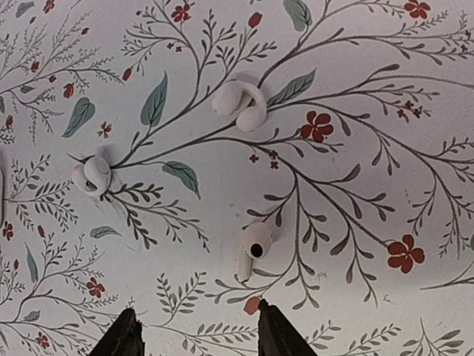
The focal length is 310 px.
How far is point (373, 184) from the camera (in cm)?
12.7
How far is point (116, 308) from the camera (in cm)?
17.5
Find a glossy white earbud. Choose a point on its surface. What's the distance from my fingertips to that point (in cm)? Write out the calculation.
Where the fingertips would meet: at (199, 321), depth ≈ 9.3 cm
Glossy white earbud: at (251, 119), depth ≈ 14.4 cm
Forward = object depth − fingertip depth = 14.4 − 9.3 = 5.1 cm
Right of the fingertips ≈ 2.5 cm
Down from the fingertips ≈ -7.3 cm
Total distance = √(forward² + right² + down²) = √(5.1² + 2.5² + (-7.3)²) = 9.2 cm
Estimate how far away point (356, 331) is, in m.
0.122
